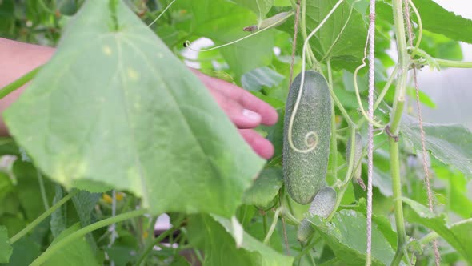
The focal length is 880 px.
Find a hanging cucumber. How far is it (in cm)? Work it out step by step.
Position in the image: (306, 136)
Edge pixels: (302, 203), (311, 70)
Size in the image = sqrt((311 - 302)**2 + (203 - 70)**2) = 133 px
Actual size ~ 12.3 cm
Distance = focal length * actual size / size in the image = 880 * 12.3 / 133 = 81.4 cm
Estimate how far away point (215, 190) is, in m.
0.635
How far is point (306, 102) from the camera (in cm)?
81.3
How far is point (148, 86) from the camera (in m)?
0.629
